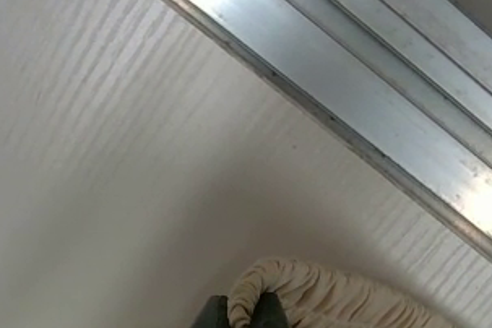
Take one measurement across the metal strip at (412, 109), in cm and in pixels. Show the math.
Physical size ≈ 4.4 cm
Opposite edges: (372, 161), (451, 62)
Size in the image = √((451 − 372)² + (161 − 62)²) = 127 px
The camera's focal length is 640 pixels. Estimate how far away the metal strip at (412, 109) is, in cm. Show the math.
Depth = focal length × physical size / size in the image = 640 × 4.4 / 127 = 22.2 cm
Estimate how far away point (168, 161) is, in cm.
21.3
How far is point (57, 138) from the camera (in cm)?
20.9
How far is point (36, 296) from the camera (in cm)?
22.4
